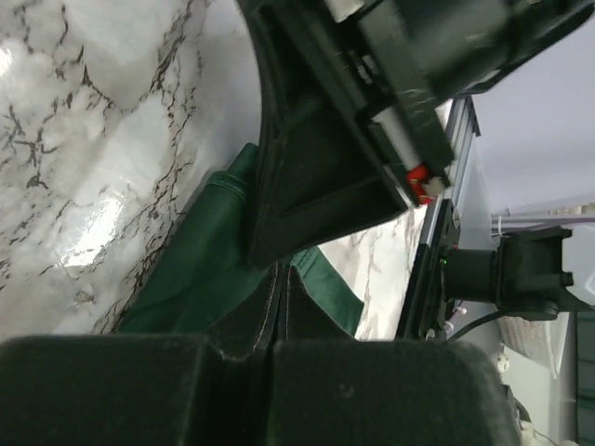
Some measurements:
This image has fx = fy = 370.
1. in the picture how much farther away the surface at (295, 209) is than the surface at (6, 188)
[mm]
47 millimetres.
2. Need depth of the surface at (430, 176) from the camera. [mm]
138 millimetres.
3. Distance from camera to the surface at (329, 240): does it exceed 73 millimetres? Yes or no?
Yes.
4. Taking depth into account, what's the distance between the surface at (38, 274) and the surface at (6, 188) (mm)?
29 millimetres.
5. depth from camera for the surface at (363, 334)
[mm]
304 millimetres.
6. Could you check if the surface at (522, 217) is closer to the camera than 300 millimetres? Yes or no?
No.
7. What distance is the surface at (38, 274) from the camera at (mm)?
119 millimetres.
